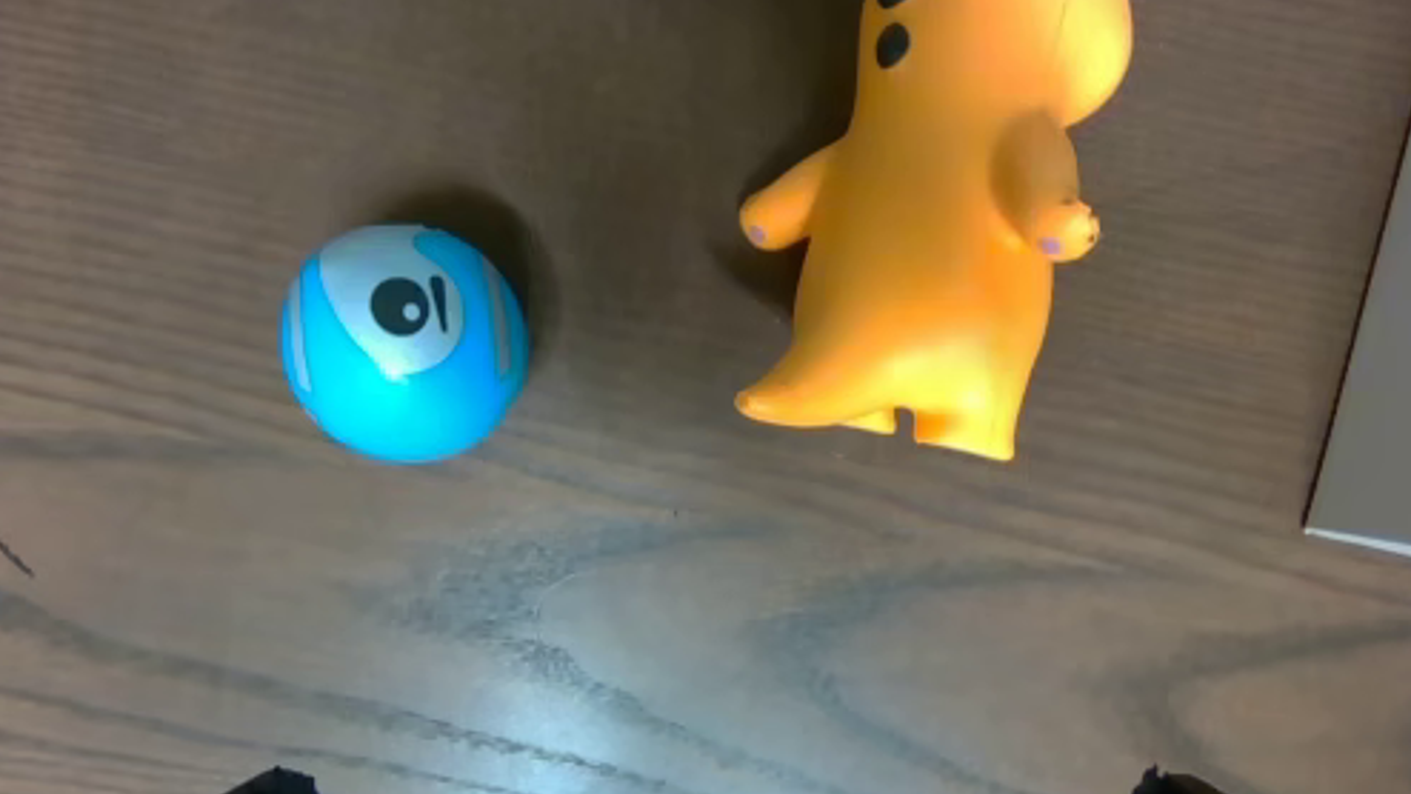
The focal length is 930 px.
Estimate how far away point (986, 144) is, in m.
0.21
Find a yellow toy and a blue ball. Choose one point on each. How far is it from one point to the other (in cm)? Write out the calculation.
Yellow toy: pixel (935, 207), depth ≈ 20.9 cm
Blue ball: pixel (404, 327), depth ≈ 20.7 cm
Difference across the image ≈ 12.2 cm
Depth difference = 20.9 − 20.7 = 0.2 cm
Straight-line distance = √(difference across the image² + depth difference²) = √(12.2² + 0.2²) = 12.2 cm
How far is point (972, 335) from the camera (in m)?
0.21
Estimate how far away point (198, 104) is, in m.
0.26
